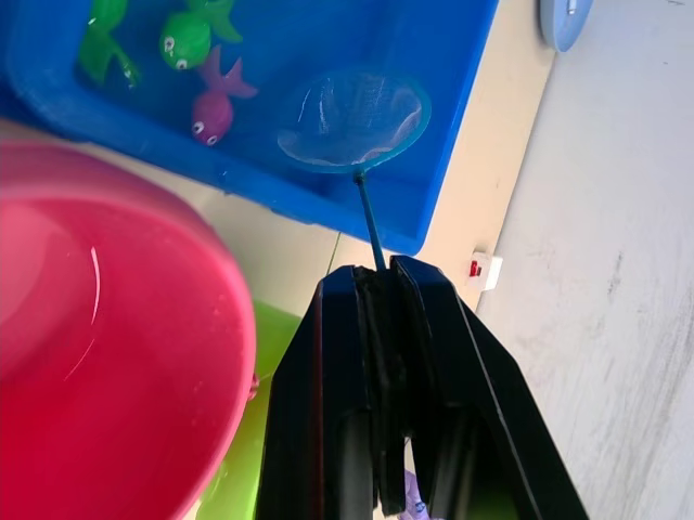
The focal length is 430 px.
point (236, 104) z distance from camera: 7.7 inches.
distance camera to the fish at (211, 114): 7.2 inches.
far object point (670, 218) vs point (151, 493): Point (670, 218).
depth to point (574, 260): 25.1 inches.
point (645, 372) range from camera: 22.7 inches.
distance camera to point (152, 485): 4.9 inches.
camera-to-point (0, 365) distance: 5.7 inches.
